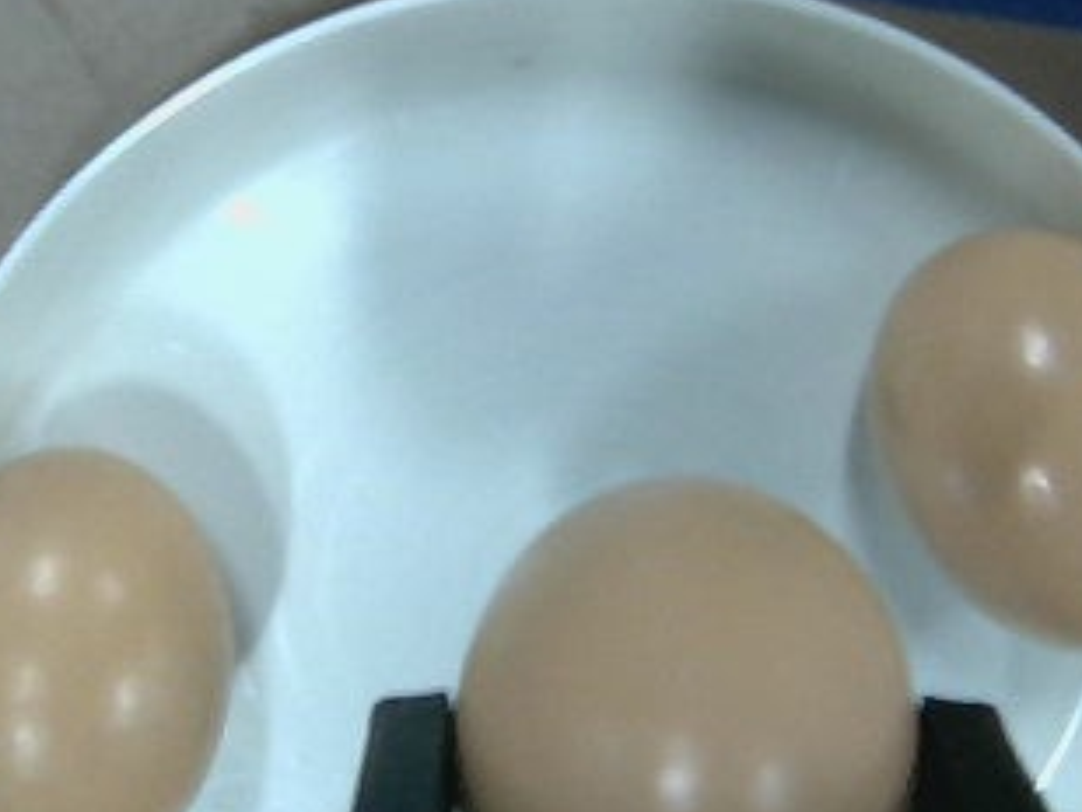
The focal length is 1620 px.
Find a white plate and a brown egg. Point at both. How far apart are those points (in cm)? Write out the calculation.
White plate: pixel (495, 250), depth ≈ 21.4 cm
Brown egg: pixel (691, 733), depth ≈ 13.0 cm
Offset in the image plane ≈ 4.4 cm
Depth offset = 21.4 - 13.0 = 8.4 cm
Total distance = √(offset in the image plane² + depth offset²) = √(4.4² + 8.4²) = 9.5 cm
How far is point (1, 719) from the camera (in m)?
0.19
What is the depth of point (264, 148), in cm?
20.4
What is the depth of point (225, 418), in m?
0.22
